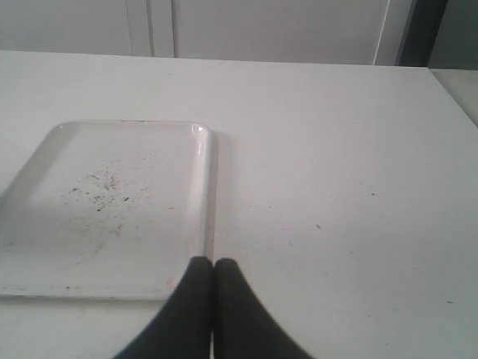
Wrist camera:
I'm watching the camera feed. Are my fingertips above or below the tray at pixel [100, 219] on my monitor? Below
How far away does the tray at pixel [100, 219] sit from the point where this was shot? ~0.373 meters
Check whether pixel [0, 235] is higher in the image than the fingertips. Yes
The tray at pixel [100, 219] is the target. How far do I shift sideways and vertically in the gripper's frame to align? Left by 0.100 meters / down by 0.092 meters
